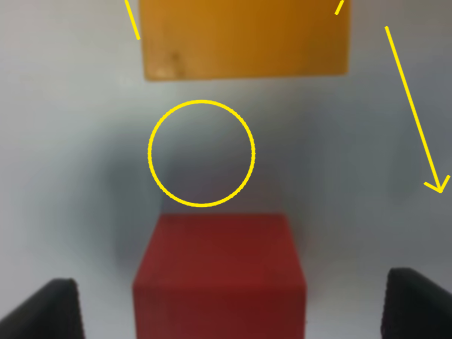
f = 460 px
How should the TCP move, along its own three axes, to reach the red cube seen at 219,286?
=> Should be 0.002m to the left, 0.016m up and 0.018m back.
